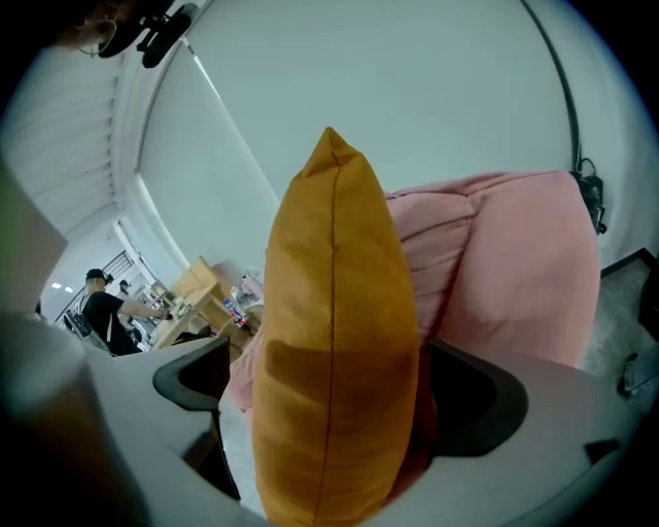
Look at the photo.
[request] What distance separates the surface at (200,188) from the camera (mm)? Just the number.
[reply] 909
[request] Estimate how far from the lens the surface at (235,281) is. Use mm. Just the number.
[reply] 1447
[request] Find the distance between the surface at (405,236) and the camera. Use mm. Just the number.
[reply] 205
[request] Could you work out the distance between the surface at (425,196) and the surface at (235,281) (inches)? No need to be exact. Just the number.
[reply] 67
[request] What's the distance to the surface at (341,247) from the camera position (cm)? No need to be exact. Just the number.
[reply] 10
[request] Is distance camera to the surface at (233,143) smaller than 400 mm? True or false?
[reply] False.
